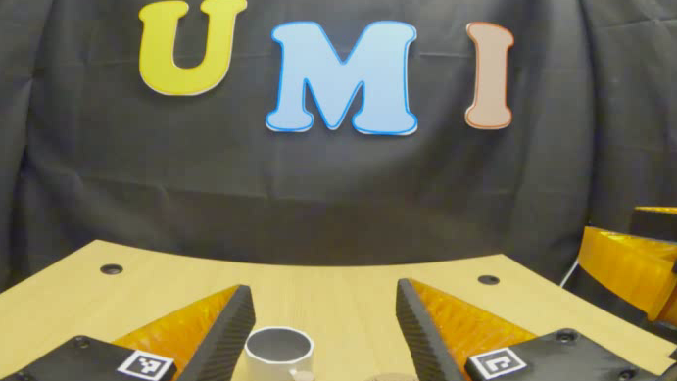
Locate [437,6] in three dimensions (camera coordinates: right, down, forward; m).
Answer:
(0.276, -0.547, 0.674)

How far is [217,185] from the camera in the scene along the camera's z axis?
74.2 cm

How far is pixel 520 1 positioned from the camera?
66.2cm

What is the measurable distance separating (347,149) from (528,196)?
1.753ft

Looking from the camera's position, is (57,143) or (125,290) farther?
(57,143)

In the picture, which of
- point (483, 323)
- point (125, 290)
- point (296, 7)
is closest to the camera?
point (483, 323)

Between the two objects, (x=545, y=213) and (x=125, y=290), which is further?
(x=545, y=213)

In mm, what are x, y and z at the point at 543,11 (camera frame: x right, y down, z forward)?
(632, -572, 640)

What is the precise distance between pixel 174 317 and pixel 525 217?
90.8 centimetres

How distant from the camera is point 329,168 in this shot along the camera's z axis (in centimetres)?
75.1

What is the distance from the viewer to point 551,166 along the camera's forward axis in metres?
0.731

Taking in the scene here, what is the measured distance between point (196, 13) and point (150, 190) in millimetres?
560

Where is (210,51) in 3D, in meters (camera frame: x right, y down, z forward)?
(-0.324, -0.387, 0.664)

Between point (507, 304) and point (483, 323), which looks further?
point (507, 304)

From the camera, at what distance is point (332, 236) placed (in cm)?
78.6

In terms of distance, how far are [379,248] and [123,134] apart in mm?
769

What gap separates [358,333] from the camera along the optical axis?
0.470 metres

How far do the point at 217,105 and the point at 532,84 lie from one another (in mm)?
862

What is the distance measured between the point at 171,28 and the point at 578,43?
116.6 centimetres

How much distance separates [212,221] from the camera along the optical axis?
76.0 centimetres

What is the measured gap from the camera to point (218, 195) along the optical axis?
29.40 inches

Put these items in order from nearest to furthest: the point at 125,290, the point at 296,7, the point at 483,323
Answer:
the point at 483,323 < the point at 125,290 < the point at 296,7

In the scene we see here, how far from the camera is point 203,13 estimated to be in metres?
0.645
